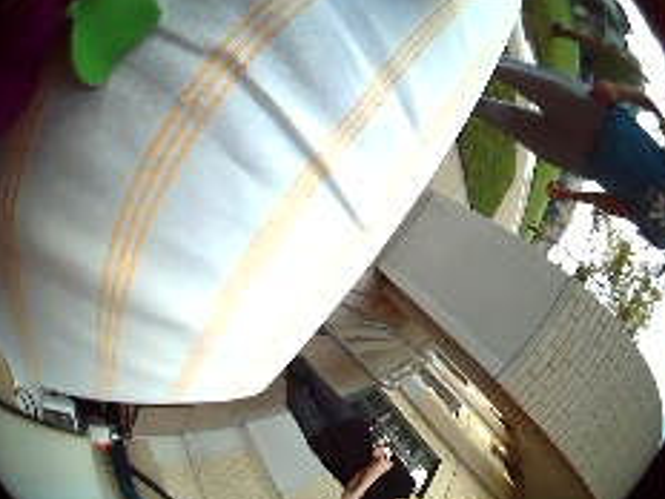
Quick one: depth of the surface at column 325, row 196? Its depth is about 119 mm.
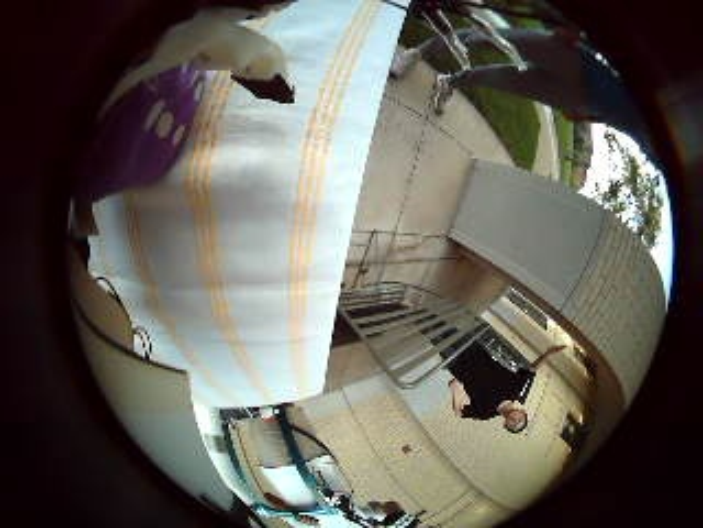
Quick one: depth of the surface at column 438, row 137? Its depth is about 984 mm.
